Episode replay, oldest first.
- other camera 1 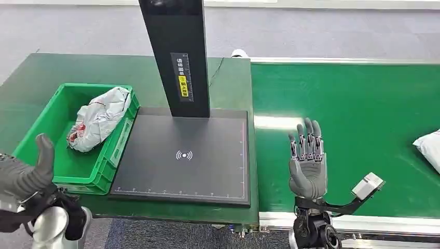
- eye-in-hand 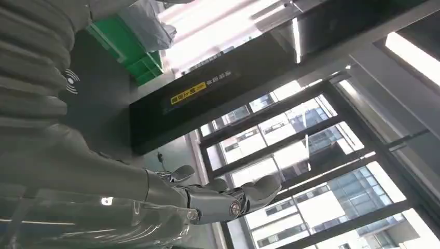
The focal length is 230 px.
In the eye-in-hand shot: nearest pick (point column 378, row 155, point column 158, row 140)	point column 158, row 140
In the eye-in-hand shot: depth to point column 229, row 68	51.3 centimeters
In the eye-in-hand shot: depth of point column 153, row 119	53.3 centimeters
